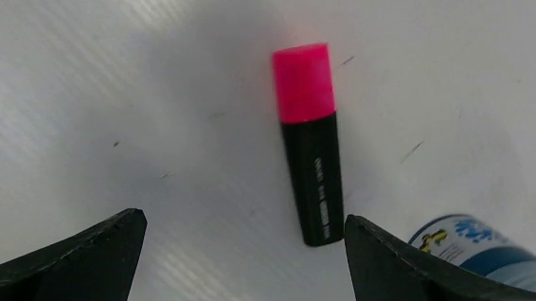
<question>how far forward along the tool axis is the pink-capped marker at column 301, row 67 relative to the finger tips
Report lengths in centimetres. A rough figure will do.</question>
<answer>6 centimeters.</answer>
